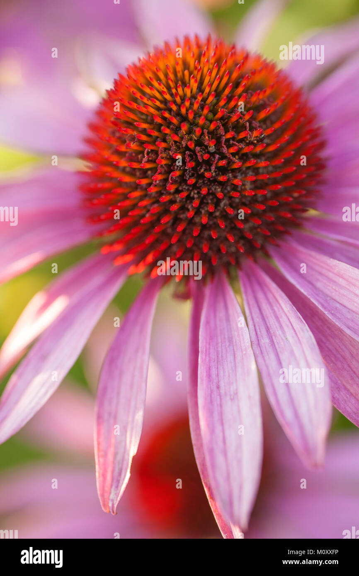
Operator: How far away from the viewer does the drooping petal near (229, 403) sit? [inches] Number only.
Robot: 4.6
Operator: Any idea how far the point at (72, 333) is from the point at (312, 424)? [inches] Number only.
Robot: 1.8
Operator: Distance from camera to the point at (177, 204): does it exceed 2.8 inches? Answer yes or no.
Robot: Yes.
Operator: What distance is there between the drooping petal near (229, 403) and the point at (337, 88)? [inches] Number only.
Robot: 2.8
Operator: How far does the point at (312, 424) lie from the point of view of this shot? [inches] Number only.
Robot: 4.3
